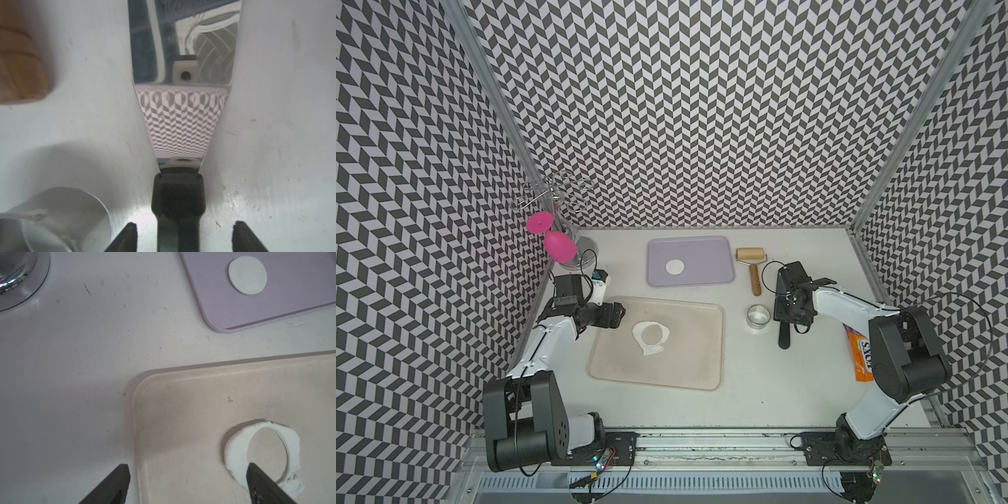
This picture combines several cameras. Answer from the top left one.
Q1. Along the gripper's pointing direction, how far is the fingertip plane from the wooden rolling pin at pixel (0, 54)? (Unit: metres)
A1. About 0.021 m

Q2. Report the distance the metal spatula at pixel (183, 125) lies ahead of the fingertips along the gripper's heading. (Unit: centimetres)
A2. About 2.0 cm

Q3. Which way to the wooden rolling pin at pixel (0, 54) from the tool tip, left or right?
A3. Left

